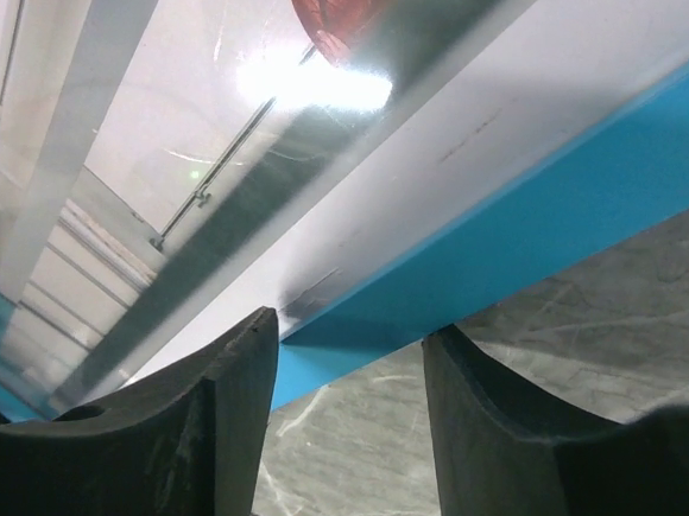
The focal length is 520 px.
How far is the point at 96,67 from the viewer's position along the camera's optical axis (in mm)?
145

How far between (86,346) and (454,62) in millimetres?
234

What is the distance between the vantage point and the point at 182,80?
13.6 centimetres

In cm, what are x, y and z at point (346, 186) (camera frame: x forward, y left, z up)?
(13.5, -0.1, 1.9)

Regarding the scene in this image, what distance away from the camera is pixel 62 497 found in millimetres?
54

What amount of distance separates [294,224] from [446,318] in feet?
0.172

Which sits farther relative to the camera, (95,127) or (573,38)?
(95,127)

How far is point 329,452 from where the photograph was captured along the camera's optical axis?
225mm

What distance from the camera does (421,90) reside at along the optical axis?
0.362 feet

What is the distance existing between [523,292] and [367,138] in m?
0.056

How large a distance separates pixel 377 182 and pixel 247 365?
0.178 ft

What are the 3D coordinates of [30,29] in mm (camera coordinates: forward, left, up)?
(146, 87, 64)

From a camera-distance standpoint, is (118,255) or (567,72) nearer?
(567,72)

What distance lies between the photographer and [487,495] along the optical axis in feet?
0.238

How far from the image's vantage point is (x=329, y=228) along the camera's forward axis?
0.146m

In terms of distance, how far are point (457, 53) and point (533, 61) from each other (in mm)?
15

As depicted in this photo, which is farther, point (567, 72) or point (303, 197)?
point (303, 197)

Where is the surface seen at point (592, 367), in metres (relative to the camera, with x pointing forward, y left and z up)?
(0.136, -0.067, -0.030)

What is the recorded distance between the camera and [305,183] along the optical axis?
140 millimetres

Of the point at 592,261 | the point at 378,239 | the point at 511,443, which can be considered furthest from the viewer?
the point at 378,239

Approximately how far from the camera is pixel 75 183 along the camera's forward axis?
18.2 cm

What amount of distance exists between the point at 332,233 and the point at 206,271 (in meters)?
0.058

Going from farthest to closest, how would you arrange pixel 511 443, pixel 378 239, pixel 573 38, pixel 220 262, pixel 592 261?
pixel 220 262
pixel 378 239
pixel 592 261
pixel 573 38
pixel 511 443
